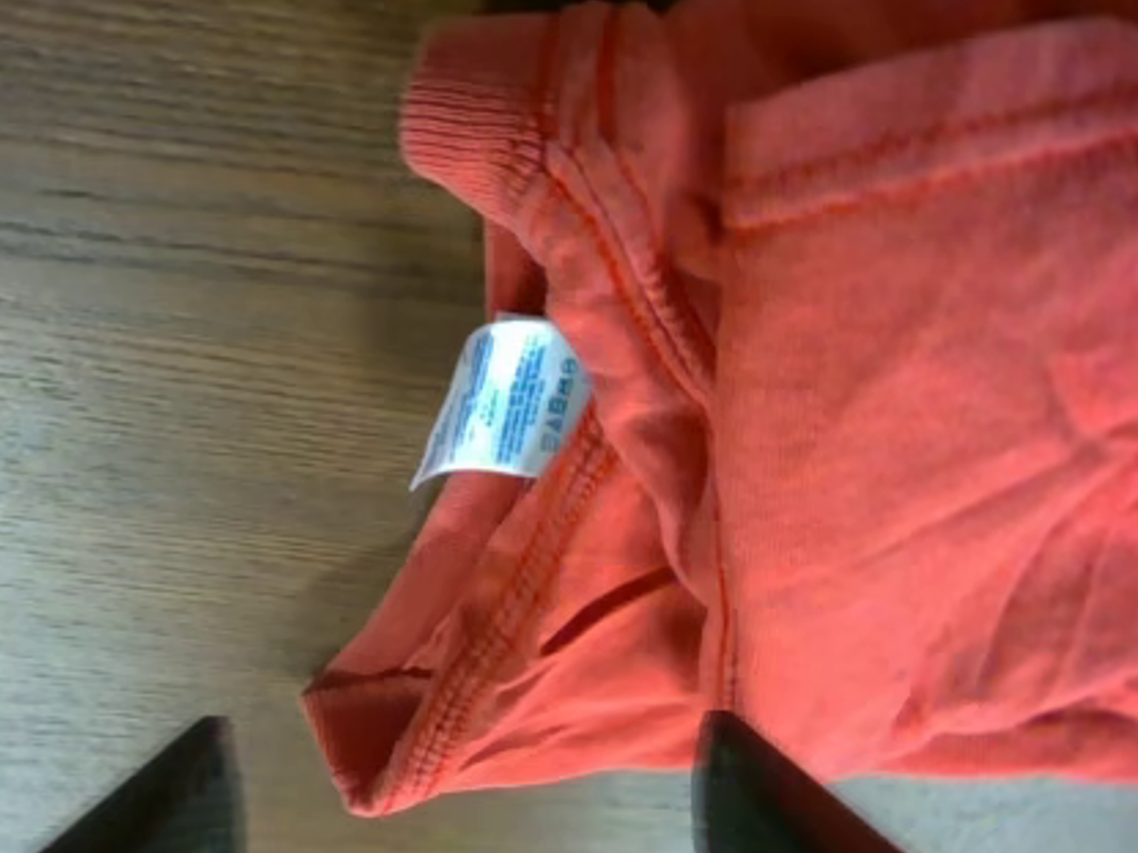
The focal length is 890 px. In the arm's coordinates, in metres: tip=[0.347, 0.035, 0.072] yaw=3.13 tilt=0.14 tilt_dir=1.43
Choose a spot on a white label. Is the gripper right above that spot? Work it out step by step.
White label: at (516, 393)
Going straight down, the gripper lands at: (479, 404)
Offset right in the image ≈ 0.006 m
Offset up in the image ≈ 0.003 m
Image right, in the arm's axes = (cos(yaw), sin(yaw)) = (cos(3.13), sin(3.13)) = (-1.000, 0.012)
Image up, in the arm's axes = (-sin(yaw), cos(yaw)) = (-0.012, -1.000)
Move = offset right * image right + offset up * image up = 0.006 * (-1.000, 0.012) + 0.003 * (-0.012, -1.000) = (-0.006, -0.003) m
Target = tip + move = (0.347, 0.035) + (-0.006, -0.003) = (0.341, 0.032) m
Length of the move = sqrt((-0.006)^2 + (-0.003)^2) = 0.007 m
Lined up (within 0.02 m)? 0.007 < 0.02, so yes
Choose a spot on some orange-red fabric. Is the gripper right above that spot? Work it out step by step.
Orange-red fabric: at (914, 212)
Going straight down, the gripper lands at: (479, 404)
Offset right in the image ≈ 0.051 m
Offset up in the image ≈ 0.046 m
Image right, in the arm's axes = (cos(yaw), sin(yaw)) = (cos(3.13), sin(3.13)) = (-1.000, 0.012)
Image up, in the arm's axes = (-sin(yaw), cos(yaw)) = (-0.012, -1.000)
Move = offset right * image right + offset up * image up = 0.051 * (-1.000, 0.012) + 0.046 * (-0.012, -1.000) = (-0.052, -0.045) m
Target = tip + move = (0.347, 0.035) + (-0.052, -0.045) = (0.295, -0.010) m
Length of the move = sqrt((-0.052)^2 + (-0.045)^2) = 0.069 m
Lined up (within 0.02 m)? 0.069 >= 0.02, so no
